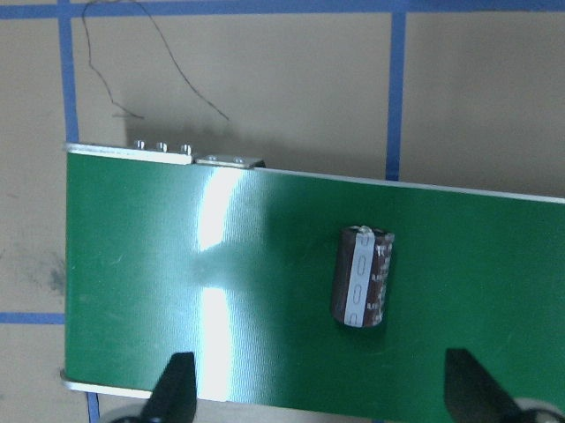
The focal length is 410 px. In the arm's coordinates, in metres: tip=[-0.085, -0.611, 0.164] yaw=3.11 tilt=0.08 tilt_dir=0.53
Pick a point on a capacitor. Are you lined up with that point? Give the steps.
Capacitor: pixel (365, 247)
Where the gripper would land: (315, 284)
Gap right in the picture ≈ 0.027 m
Gap up in the picture ≈ 0.028 m
Picture right, in the arm's axes = (cos(yaw), sin(yaw)) = (cos(3.11), sin(3.11)) = (-1.000, 0.032)
Picture up, in the arm's axes = (-sin(yaw), cos(yaw)) = (-0.032, -1.000)
Move = gap right · picture right + gap up · picture up = 0.027 · (-1.000, 0.032) + 0.028 · (-0.032, -1.000) = (-0.028, -0.027) m
Goal = tip + move = (-0.085, -0.611) + (-0.028, -0.027) = (-0.113, -0.638) m
Distance to move = √((-0.028)² + (-0.027)²) = 0.039 m
Lined up (within 0.02 m)? 0.039 ≥ 0.02, so no
